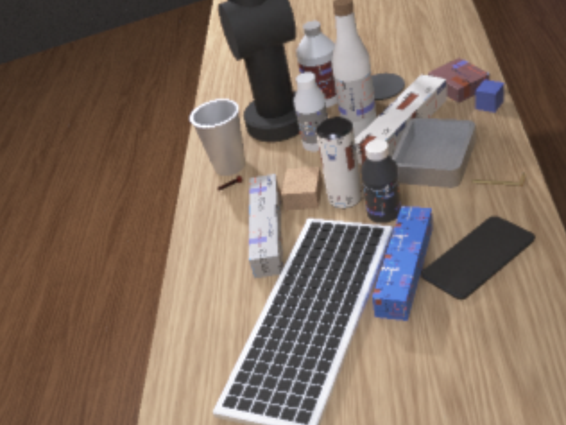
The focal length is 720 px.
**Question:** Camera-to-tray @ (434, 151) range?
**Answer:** About 117cm from the camera.

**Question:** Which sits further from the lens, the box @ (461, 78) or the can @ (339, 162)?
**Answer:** The box is further away.

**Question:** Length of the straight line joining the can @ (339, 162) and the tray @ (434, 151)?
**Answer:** roughly 20cm

